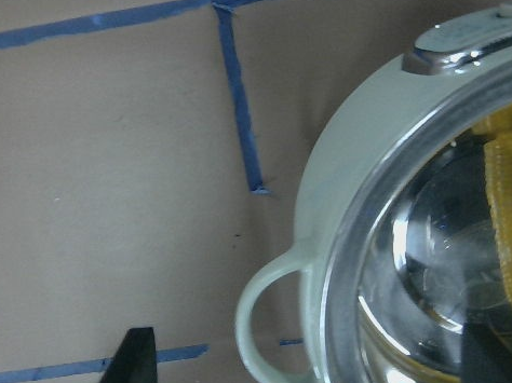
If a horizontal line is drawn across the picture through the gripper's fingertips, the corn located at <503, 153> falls above it.
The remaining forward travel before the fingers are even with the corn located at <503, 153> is 4.9 inches.
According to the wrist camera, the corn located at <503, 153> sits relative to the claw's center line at 1.8 inches up.
